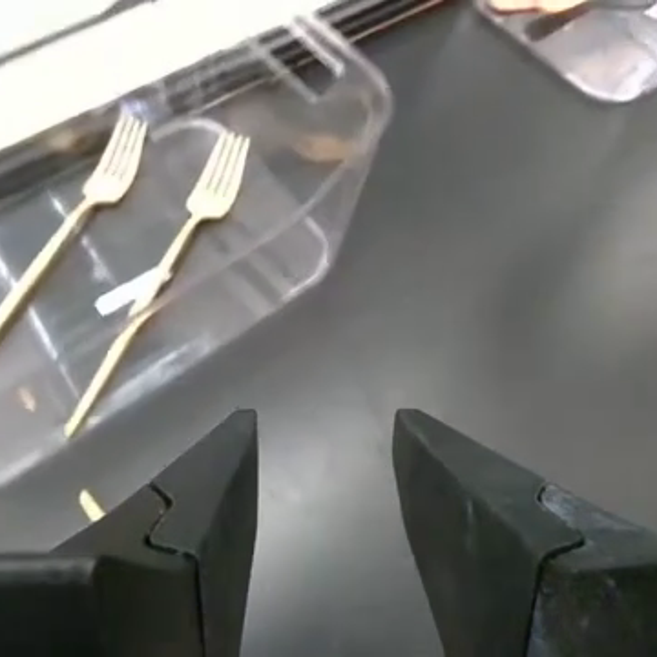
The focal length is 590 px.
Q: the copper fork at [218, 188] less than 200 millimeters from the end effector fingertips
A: nope
